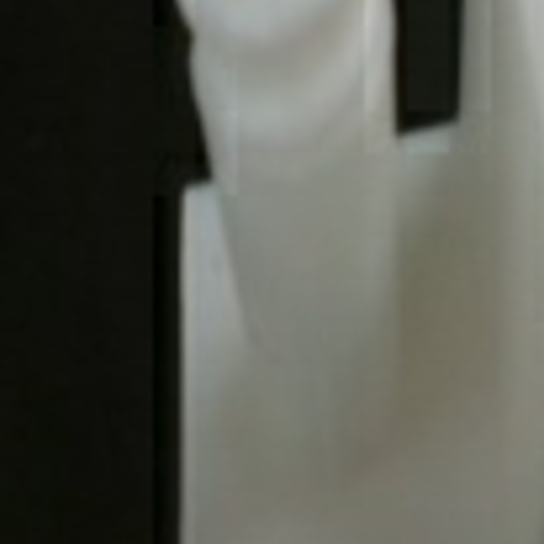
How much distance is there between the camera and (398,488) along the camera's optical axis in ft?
0.25

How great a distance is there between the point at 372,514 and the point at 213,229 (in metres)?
0.02

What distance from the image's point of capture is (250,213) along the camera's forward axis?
0.199ft

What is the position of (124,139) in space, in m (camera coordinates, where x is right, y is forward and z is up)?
(-0.033, 0.186, 0.017)

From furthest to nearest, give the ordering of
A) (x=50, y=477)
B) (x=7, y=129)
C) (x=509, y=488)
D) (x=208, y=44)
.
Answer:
(x=7, y=129) → (x=50, y=477) → (x=509, y=488) → (x=208, y=44)

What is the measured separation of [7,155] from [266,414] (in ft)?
0.42

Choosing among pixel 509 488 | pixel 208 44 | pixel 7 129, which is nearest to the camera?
pixel 208 44

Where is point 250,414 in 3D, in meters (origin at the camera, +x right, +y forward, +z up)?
(-0.002, 0.081, -0.008)

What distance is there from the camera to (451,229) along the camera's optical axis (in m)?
0.08

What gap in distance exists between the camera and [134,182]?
18.1 cm

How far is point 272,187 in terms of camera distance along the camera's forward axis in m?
0.06

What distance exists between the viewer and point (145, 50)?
192 mm

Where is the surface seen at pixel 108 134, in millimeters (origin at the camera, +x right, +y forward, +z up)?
(-37, 187, 17)

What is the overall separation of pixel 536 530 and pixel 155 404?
0.11 m

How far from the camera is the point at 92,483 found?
16.2 cm

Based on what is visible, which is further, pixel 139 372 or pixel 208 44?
pixel 139 372

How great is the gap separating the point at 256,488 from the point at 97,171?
114 millimetres

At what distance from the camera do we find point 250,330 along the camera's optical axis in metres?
0.07

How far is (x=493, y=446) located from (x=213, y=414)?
0.03m

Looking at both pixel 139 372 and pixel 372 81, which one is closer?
pixel 372 81

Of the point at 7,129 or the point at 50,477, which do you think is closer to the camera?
the point at 50,477

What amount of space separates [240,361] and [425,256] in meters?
0.02

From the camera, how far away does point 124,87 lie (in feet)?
0.62
